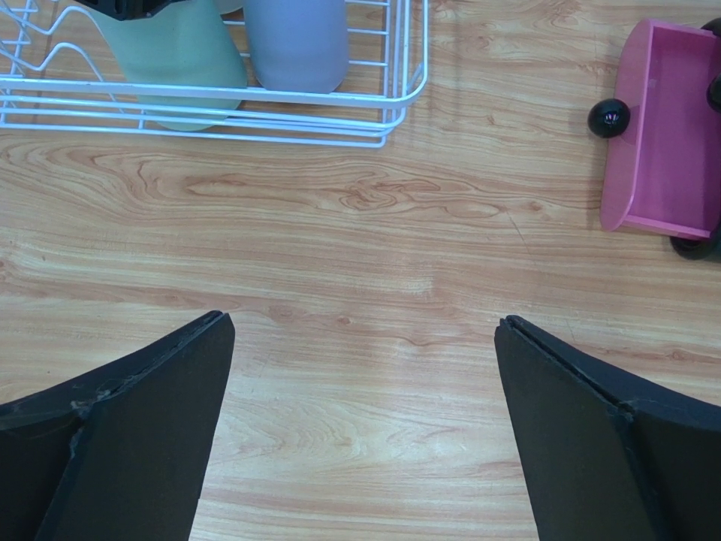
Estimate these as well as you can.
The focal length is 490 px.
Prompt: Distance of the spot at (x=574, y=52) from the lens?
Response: 16.8 in

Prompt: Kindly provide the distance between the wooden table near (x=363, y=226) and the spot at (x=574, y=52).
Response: 9.8 in

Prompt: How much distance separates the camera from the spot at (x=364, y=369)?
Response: 14.6 in

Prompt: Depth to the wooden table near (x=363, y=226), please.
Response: 15.5 in

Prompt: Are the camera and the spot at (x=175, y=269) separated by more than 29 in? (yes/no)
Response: no

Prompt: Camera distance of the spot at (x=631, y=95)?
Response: 14.8 in

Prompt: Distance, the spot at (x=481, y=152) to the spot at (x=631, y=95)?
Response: 4.8 in

